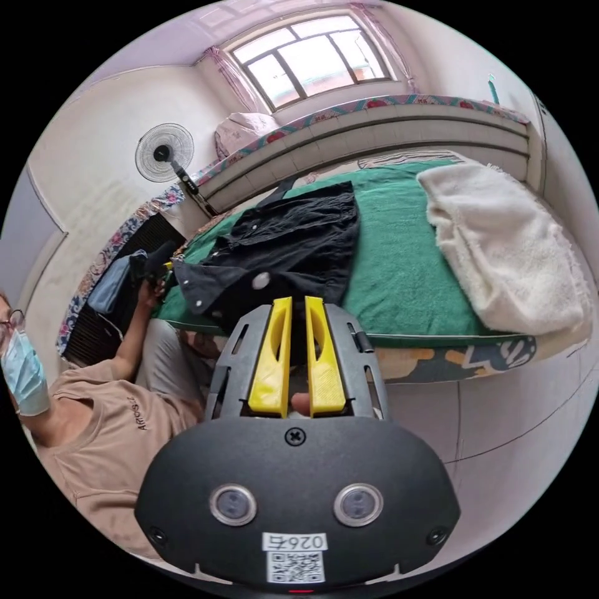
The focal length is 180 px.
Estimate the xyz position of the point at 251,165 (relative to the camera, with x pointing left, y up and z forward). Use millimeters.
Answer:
(458, 1266, 1278)

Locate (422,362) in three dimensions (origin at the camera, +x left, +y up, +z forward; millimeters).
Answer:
(-199, -96, 240)

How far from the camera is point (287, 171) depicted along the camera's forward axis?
1.314m

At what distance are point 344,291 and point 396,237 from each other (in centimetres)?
19.6

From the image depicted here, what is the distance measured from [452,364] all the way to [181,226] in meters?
2.103

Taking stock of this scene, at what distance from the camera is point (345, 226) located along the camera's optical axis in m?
0.469

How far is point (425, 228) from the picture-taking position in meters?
0.348

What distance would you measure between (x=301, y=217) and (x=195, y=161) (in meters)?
2.331

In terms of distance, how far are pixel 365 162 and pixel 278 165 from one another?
916mm

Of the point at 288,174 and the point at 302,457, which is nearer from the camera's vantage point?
the point at 302,457

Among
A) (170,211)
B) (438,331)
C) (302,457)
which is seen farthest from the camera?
(170,211)

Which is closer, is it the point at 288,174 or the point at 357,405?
the point at 357,405

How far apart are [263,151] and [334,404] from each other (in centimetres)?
177.9

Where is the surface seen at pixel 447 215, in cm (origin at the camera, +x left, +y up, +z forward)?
(-34.9, 21.1, 30.3)

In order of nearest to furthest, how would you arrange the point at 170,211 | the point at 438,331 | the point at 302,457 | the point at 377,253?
the point at 302,457, the point at 438,331, the point at 377,253, the point at 170,211

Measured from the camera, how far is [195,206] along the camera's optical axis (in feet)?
5.203

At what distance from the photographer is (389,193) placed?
0.478 metres

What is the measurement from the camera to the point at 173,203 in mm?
1311

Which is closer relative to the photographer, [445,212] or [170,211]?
[445,212]

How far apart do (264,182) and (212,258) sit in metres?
1.172

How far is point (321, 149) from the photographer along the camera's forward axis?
1104 mm

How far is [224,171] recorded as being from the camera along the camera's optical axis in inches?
52.18

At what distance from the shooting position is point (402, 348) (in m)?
0.266
